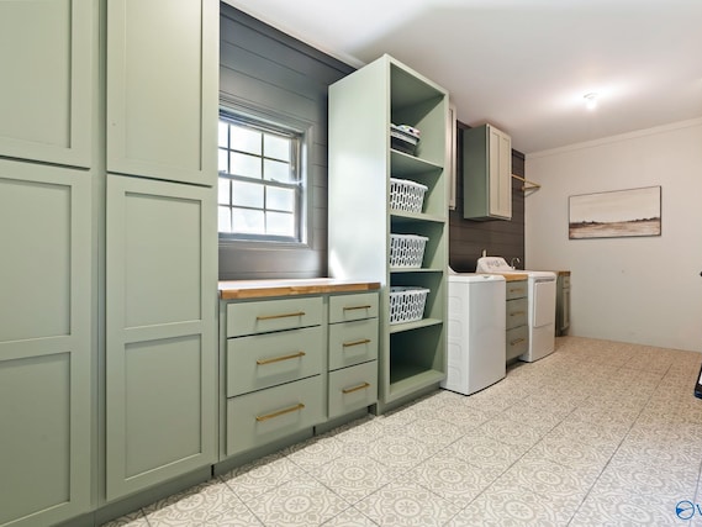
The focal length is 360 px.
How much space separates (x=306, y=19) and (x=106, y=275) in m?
1.97

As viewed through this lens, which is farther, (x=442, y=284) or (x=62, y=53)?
(x=442, y=284)

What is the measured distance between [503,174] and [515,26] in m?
1.94

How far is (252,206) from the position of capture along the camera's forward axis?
7.79ft

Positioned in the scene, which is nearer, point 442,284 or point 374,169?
point 374,169

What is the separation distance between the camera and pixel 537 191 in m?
5.07

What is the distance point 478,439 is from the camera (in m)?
1.98

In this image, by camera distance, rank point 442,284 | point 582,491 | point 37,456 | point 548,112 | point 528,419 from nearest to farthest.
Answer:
point 37,456 < point 582,491 < point 528,419 < point 442,284 < point 548,112

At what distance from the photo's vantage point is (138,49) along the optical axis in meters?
1.39

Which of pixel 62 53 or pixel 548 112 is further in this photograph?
pixel 548 112

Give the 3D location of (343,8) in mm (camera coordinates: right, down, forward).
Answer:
(-44, -1548, 2208)

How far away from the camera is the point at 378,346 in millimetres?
2299

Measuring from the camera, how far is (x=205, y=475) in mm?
1608

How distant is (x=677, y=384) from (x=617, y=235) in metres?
2.12

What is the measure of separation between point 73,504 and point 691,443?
285cm

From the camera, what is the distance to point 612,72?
293cm

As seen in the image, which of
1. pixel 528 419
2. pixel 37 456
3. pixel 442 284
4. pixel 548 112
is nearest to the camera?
pixel 37 456

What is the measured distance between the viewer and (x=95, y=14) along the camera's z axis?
1.30m

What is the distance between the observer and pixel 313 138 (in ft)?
8.51

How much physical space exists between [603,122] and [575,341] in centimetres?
255

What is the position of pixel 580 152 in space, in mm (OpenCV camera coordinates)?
(2966, -1434, 4668)

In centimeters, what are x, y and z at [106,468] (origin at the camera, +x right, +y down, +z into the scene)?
(-87, 73, 131)

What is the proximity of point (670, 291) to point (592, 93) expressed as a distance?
2.46 metres
